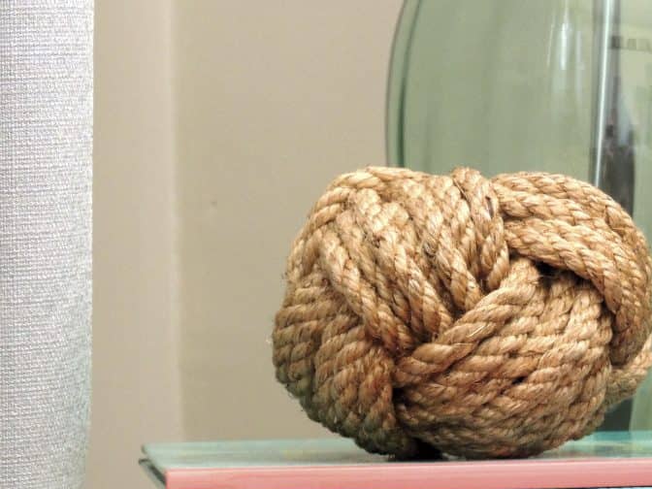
**Could you work out the distance between the point at 512,317 and the jute rope at 465,312? Answer in cm. Round it.**
2 centimetres

**What depth would a depth sensor at the camera report for the jute rope?
[A] 117 centimetres
[B] 341 centimetres
[C] 69 centimetres
[D] 200 centimetres**
C

**So how far away from us is the point at 512,317 in this picture?
[A] 69 centimetres
[B] 39 centimetres**
A

